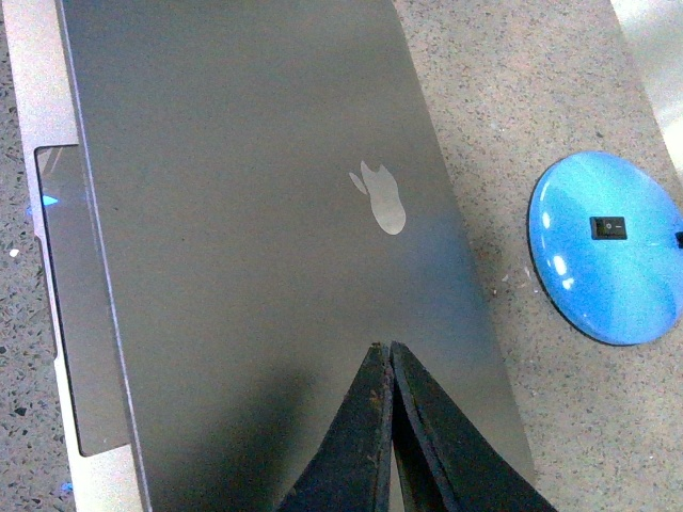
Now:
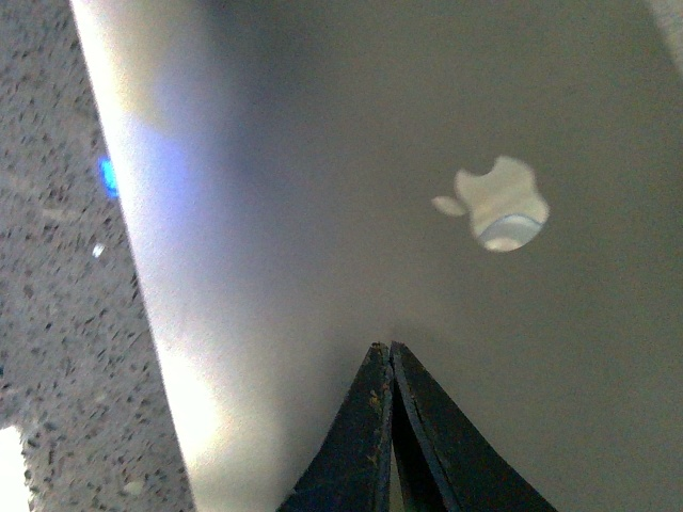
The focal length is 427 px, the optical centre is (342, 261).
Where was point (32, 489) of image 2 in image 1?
out of view
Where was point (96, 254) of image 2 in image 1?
[12, 255]
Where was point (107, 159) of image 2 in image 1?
[27, 191]
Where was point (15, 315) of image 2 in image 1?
out of view
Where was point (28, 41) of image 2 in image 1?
out of view
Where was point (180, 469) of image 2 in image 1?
[56, 401]
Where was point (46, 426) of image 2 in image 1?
out of view
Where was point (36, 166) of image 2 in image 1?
out of view
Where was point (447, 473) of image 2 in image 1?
on the gripper
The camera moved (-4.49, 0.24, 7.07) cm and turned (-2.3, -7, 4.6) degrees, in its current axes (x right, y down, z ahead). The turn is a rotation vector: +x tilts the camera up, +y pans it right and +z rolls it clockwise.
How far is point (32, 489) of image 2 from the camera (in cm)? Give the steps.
In image 1: out of view, so can't triangulate
Depth ~ 10.5 cm
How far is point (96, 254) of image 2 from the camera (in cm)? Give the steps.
In image 1: (12, 255)
Lens distortion: small
Without the rotation = (12, 255) rotated by (2.3, 7, -4.6) degrees = (88, 261)
Parallax in x = 88 - 96 = -8 px, too small to triangulate
Depth ~ 11.7 cm
